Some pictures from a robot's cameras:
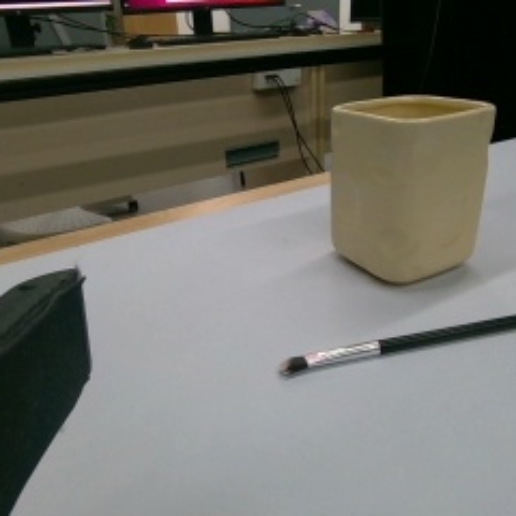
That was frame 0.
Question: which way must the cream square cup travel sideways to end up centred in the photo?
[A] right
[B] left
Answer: B

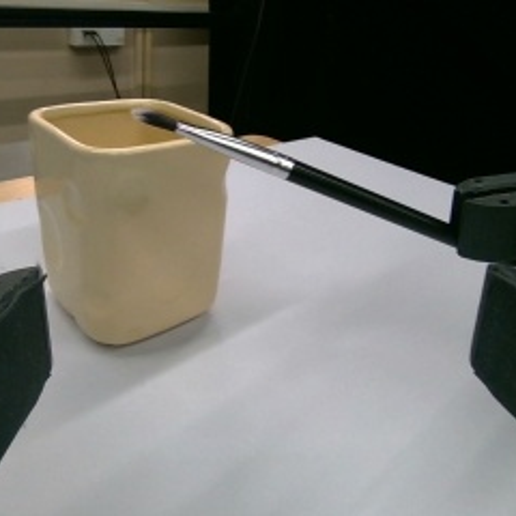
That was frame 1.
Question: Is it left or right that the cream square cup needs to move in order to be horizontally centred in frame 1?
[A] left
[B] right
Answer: B

